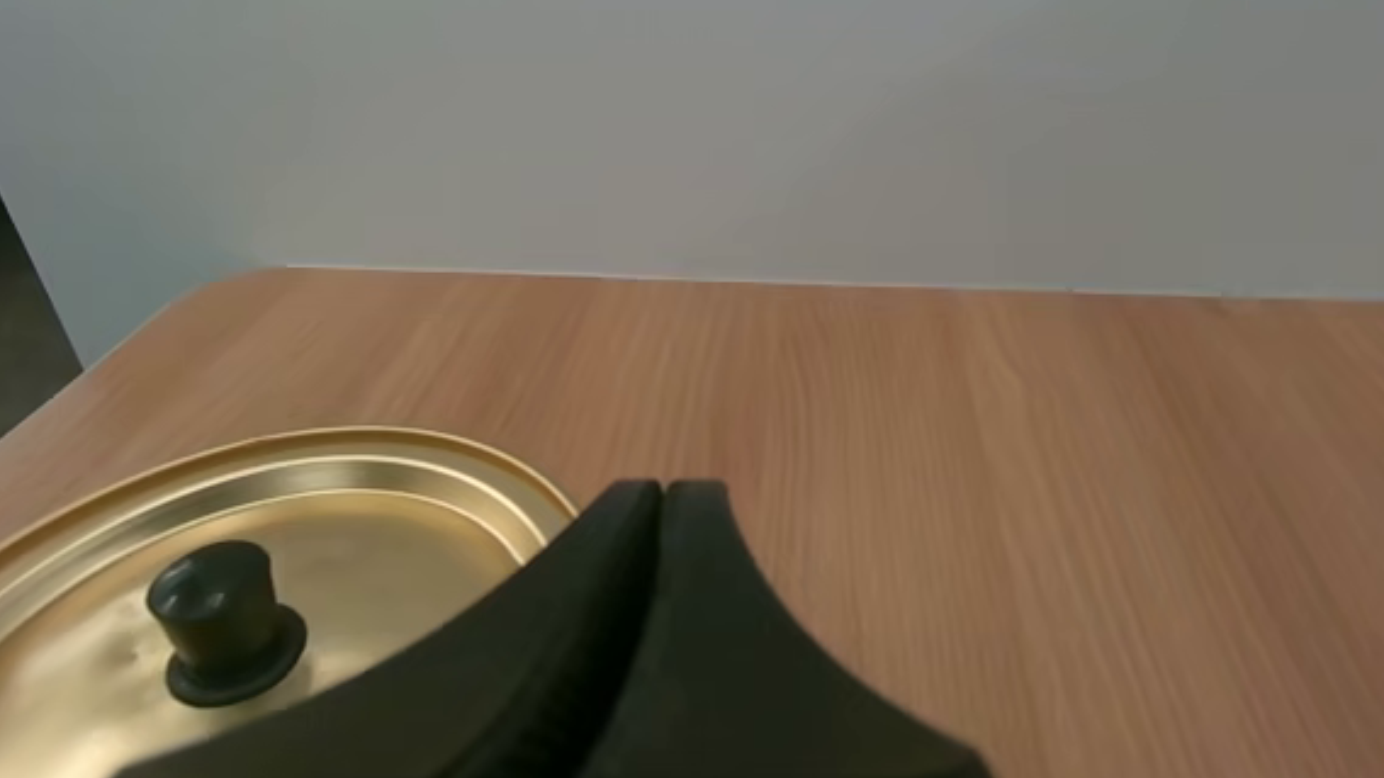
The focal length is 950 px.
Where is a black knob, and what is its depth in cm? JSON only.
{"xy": [237, 640], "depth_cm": 19.5}
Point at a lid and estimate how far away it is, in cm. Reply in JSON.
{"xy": [383, 531], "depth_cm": 25.9}
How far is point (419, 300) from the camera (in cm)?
50.0
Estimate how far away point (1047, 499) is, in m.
0.364
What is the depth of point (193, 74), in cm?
48.3
